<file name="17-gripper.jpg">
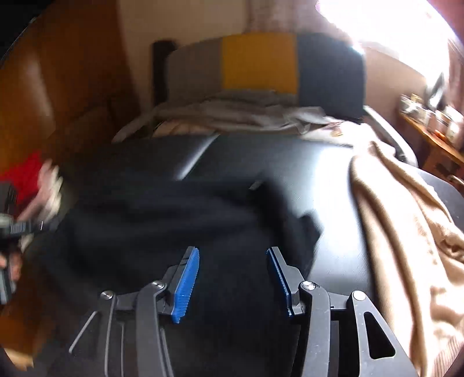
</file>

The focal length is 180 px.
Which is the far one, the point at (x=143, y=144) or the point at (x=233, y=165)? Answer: point at (x=143, y=144)
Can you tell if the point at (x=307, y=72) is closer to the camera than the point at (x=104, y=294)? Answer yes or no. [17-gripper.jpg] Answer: no
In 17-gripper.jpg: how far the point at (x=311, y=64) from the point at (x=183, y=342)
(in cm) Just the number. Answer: 102
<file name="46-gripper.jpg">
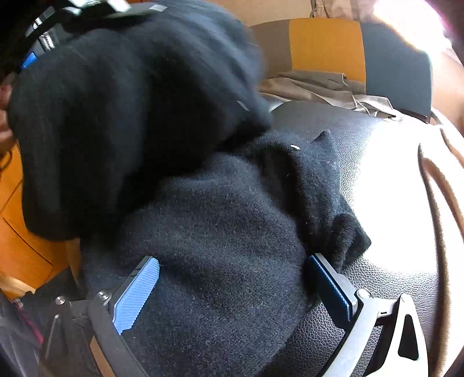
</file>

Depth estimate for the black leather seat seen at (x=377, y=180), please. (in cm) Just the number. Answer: 15
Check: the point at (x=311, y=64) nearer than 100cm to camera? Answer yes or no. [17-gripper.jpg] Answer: yes
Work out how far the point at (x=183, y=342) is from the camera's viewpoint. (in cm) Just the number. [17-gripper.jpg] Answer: 13
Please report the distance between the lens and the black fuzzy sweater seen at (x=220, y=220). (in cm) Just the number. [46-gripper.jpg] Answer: 11
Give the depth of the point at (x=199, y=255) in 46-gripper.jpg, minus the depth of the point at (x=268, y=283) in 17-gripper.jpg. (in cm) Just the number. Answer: -7
